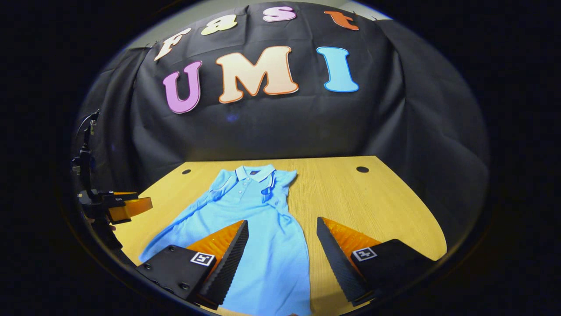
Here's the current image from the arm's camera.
[INFO] more remote of the spot at pixel (395, 193) and the spot at pixel (226, 171): the spot at pixel (226, 171)
[INFO] farther of the spot at pixel (368, 247) and the spot at pixel (308, 202): the spot at pixel (308, 202)
[INFO] the spot at pixel (322, 161) distance from lens: 62.6 centimeters
[INFO] the spot at pixel (299, 104) depth value: 55.9 centimeters
[INFO] Euclidean the spot at pixel (368, 247)–the spot at pixel (277, 249): 23.8 centimeters
[INFO] camera-to-spot at pixel (277, 249) distance: 24.4 centimeters
